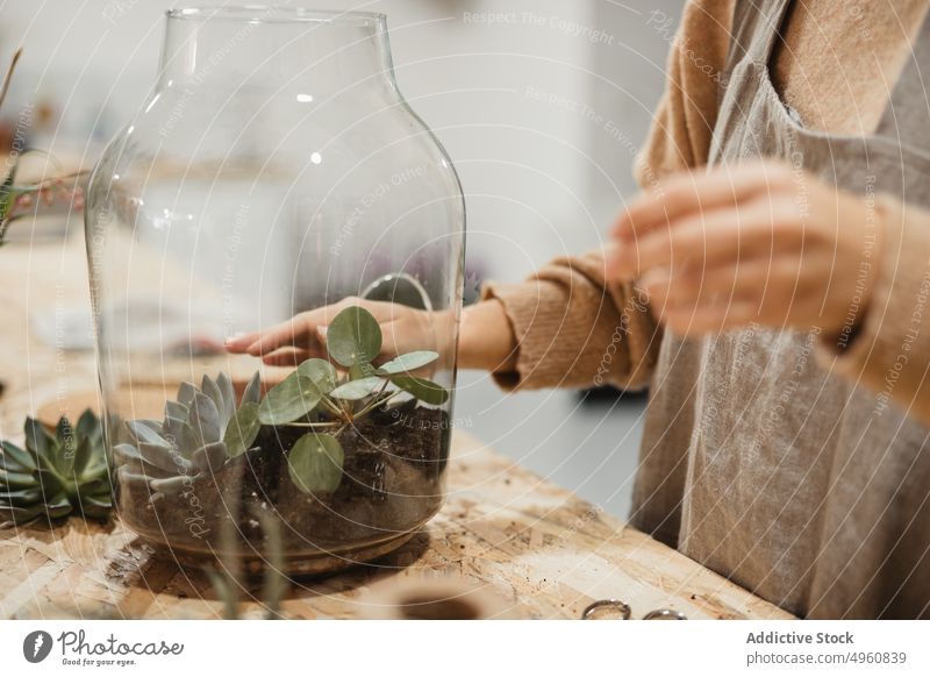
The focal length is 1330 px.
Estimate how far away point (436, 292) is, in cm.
95.6
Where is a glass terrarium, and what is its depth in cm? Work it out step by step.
Position in the image: (277, 282)
Opposite edges: (272, 12), (291, 570)
Apparent size = sqrt((291 - 272)**2 + (570 - 12)**2) = 558 px
Real size ~ 35.8 cm
Distance from the camera = focal length * real size / apparent size = 1330 * 35.8 / 558 = 85.3 cm
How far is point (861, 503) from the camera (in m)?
0.847
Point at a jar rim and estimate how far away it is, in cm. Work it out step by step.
Position in the image: (274, 14)
Opposite edges: (165, 12), (384, 16)
Apparent size = sqrt((384 - 165)**2 + (16 - 12)**2) = 219 px
Real size ~ 13.7 cm
Distance from the camera = focal length * real size / apparent size = 1330 * 13.7 / 219 = 83.2 cm
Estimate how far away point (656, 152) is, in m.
1.123
